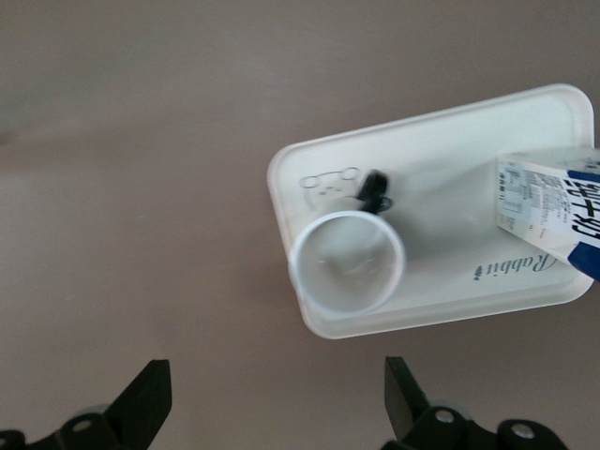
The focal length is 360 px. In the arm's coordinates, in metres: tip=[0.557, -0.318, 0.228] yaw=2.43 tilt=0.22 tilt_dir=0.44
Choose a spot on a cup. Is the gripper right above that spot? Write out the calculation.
Cup: at (346, 261)
Where the gripper would land: (312, 225)
Gap right in the picture ≈ 0.036 m
Gap up in the picture ≈ -0.040 m
Picture right, in the arm's axes = (cos(yaw), sin(yaw)) = (cos(2.43), sin(2.43)) = (-0.757, 0.653)
Picture up, in the arm's axes = (-sin(yaw), cos(yaw)) = (-0.653, -0.757)
Move = gap right × picture right + gap up × picture up = 0.036 × (-0.757, 0.653) + (-0.040) × (-0.653, -0.757) = (-0.001, 0.054) m
Goal = tip + move = (0.557, -0.318) + (-0.001, 0.054) = (0.556, -0.264) m
Distance to move = √((-0.001)² + 0.054²) = 0.054 m
Lined up (within 0.02 m)? 0.054 ≥ 0.02, so no
